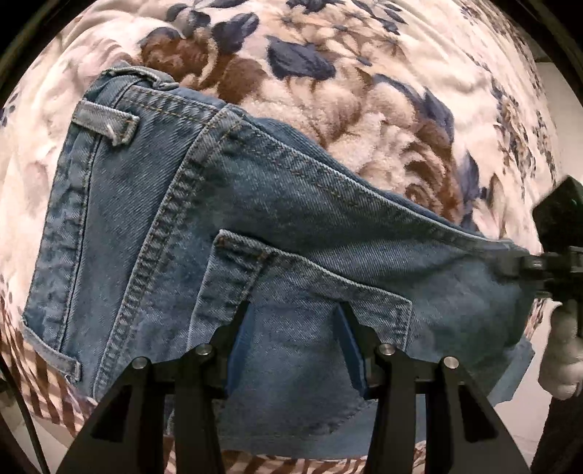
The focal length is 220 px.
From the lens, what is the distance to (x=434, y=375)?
62mm

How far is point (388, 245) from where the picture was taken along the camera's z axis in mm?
113

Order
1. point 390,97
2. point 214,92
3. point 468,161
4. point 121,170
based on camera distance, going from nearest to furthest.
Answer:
point 121,170 < point 214,92 < point 390,97 < point 468,161

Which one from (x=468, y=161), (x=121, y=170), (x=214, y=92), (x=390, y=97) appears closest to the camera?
(x=121, y=170)

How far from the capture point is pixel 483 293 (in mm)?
136

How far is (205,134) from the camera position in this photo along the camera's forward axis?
0.269 feet

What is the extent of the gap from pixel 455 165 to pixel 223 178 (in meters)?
0.184

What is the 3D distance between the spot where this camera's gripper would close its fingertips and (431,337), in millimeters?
109

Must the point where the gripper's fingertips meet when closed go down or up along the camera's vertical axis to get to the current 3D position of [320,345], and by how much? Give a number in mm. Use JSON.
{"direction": "down", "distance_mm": 22}

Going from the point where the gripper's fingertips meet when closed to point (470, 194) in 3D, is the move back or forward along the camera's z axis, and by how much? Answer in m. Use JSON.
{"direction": "forward", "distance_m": 0.023}

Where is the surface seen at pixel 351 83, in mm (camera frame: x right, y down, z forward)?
(40, -111, 119)

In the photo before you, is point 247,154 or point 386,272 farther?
point 386,272

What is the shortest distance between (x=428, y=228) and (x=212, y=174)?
114 millimetres

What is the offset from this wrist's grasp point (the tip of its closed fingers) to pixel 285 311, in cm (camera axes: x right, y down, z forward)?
(-0.4, -0.1, -1.5)

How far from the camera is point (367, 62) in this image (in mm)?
119

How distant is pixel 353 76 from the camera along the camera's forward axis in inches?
4.66

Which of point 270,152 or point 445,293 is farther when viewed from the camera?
point 445,293

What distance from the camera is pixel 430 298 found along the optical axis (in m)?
0.131

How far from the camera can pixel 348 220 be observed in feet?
0.337

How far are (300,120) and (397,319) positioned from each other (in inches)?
5.35

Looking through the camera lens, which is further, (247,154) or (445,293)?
(445,293)

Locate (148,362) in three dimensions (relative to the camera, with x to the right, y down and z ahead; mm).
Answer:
(-56, 44, 64)

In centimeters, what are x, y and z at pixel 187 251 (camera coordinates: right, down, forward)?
(-5.1, 0.2, 10.0)

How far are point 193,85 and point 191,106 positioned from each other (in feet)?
0.149

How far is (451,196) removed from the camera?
0.148 metres

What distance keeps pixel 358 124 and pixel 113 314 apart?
0.192m

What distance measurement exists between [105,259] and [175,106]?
3.50 inches
